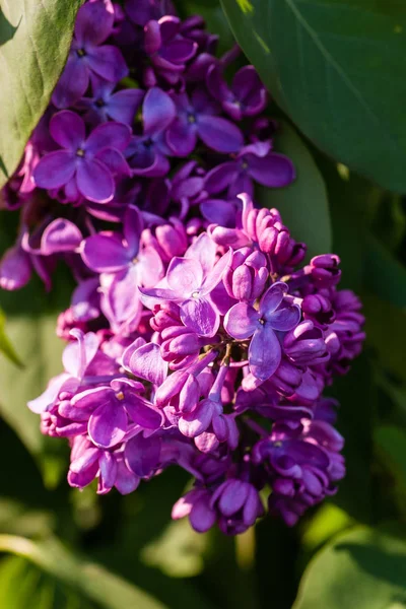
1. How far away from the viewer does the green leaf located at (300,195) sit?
About 229 millimeters
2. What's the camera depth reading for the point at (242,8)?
About 221 millimeters
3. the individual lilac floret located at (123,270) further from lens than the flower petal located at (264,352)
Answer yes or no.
Yes
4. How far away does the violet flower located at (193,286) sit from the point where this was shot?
About 197 millimeters
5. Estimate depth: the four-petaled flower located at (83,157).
About 218 millimeters
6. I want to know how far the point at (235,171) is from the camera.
About 226 millimeters
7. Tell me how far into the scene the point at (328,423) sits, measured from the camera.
About 218 millimeters
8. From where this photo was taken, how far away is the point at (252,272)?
About 192 millimeters
